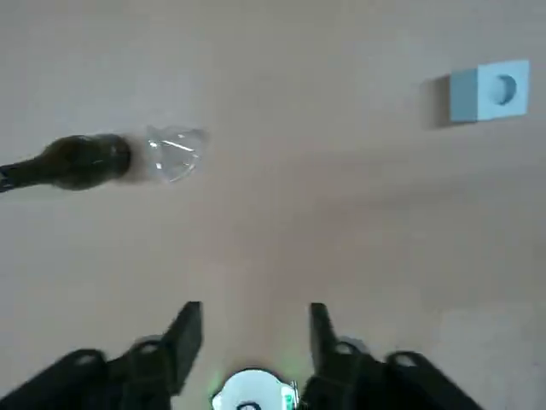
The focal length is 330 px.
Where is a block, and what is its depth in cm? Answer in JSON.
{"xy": [490, 91], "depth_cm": 56.0}
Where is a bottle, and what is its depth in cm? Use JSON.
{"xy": [77, 162], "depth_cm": 48.3}
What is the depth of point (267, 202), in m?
0.671
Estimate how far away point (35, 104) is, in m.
0.609
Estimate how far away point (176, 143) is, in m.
0.636
